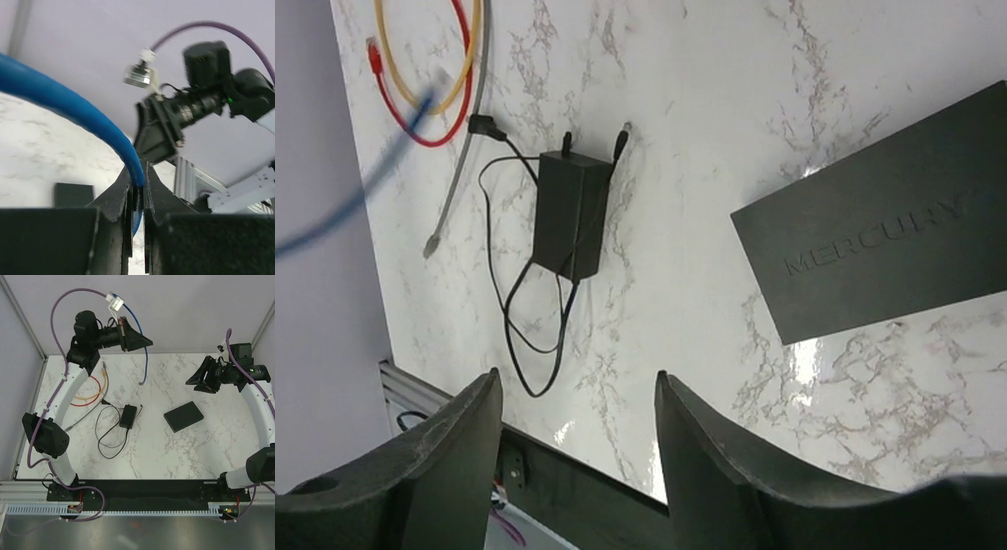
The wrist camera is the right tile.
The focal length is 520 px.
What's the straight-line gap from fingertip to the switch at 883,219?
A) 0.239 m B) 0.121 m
A
